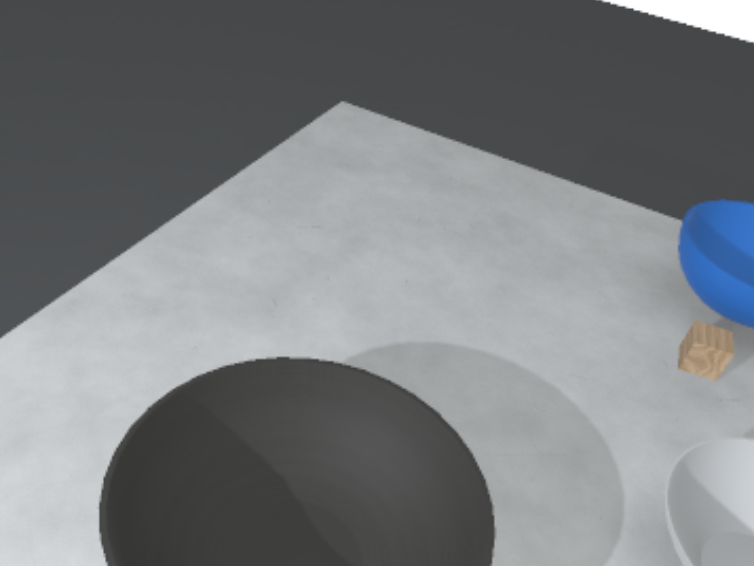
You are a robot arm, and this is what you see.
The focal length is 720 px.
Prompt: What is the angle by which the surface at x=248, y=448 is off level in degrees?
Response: 45°

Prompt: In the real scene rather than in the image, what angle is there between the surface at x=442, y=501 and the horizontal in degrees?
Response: 59°

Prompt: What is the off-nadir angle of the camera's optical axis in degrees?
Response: 53°

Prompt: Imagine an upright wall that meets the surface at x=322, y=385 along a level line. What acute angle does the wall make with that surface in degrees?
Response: 17°

